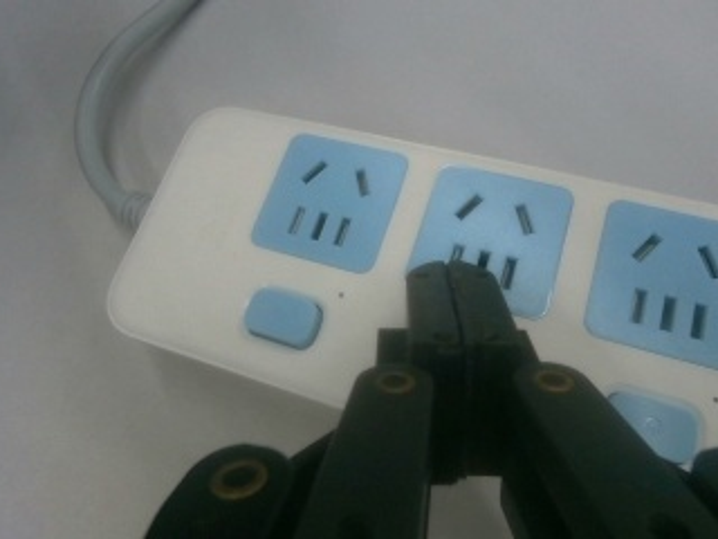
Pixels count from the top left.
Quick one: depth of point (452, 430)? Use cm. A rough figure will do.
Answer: 8
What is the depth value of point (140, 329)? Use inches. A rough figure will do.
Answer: 5
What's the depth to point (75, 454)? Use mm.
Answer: 150
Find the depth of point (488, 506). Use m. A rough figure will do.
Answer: 0.12
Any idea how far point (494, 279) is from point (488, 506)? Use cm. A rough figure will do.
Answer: 6
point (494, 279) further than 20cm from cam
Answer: no
